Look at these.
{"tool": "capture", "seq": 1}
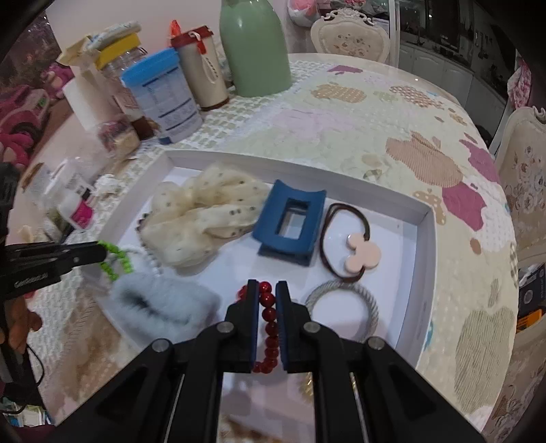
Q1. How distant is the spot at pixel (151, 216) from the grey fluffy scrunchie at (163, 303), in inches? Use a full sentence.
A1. The 3D distance between the grey fluffy scrunchie at (163, 303) and the spot at pixel (151, 216) comes to 3.8 inches.

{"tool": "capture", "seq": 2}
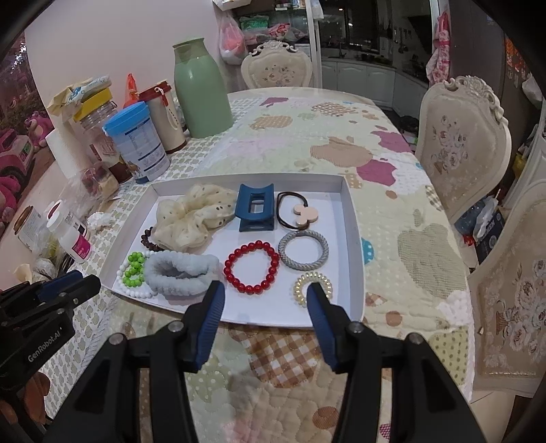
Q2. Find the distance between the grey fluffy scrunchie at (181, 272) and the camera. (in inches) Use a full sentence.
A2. The distance between the lens and the grey fluffy scrunchie at (181, 272) is 8.3 inches.

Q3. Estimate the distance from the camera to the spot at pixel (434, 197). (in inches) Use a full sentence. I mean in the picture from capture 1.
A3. From the lens, the spot at pixel (434, 197) is about 7.2 inches away.

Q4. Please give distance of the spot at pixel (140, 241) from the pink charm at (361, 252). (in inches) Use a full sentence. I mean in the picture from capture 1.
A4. distance from the spot at pixel (140, 241) to the pink charm at (361, 252) is roughly 9.5 inches

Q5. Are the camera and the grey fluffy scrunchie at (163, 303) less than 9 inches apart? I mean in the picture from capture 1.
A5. yes

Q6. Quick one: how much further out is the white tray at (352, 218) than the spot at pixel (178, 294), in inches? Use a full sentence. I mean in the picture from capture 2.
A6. The additional distance from the camera to the white tray at (352, 218), beyond the spot at pixel (178, 294), is 1.5 inches.

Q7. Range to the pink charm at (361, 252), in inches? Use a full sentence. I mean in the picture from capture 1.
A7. The distance between the lens and the pink charm at (361, 252) is 6.4 inches.

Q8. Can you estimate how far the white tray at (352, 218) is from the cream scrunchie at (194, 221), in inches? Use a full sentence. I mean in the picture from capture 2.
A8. The estimated distance from the white tray at (352, 218) to the cream scrunchie at (194, 221) is 7.9 inches.

